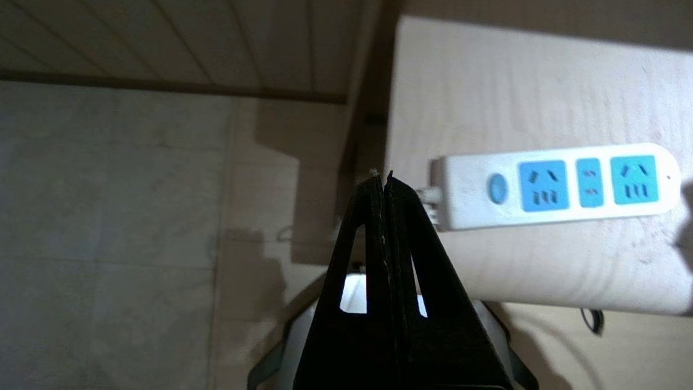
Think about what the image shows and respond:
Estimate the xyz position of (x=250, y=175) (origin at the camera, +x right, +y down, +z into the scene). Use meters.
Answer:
(-0.236, -0.048, 0.982)

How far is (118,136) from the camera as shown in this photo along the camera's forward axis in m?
0.940

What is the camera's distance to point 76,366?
96.9 centimetres

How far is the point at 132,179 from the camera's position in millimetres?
949

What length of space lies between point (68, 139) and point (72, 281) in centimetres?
34.0

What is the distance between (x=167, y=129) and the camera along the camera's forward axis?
95.2 cm

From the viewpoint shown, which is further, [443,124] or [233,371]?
[233,371]

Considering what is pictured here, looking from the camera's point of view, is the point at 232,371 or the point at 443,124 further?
the point at 232,371

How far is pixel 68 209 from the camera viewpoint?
3.088ft

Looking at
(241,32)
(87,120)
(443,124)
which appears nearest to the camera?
(443,124)

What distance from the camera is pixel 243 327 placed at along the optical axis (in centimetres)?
99.9

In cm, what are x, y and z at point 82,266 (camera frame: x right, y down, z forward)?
(-63.3, 17.1, 95.2)

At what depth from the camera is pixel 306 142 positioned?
1002 mm

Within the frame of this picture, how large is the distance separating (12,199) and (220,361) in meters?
0.639

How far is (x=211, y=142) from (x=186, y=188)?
0.417 feet

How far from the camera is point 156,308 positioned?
0.977 meters

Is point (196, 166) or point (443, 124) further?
point (196, 166)

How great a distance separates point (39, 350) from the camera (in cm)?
95.9

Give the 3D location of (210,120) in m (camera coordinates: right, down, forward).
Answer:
(-0.328, -0.180, 0.969)

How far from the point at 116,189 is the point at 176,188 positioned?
0.138 m

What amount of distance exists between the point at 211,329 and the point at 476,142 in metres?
0.900

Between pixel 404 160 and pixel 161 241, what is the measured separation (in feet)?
2.766

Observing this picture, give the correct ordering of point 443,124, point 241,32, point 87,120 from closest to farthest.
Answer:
point 443,124 → point 241,32 → point 87,120
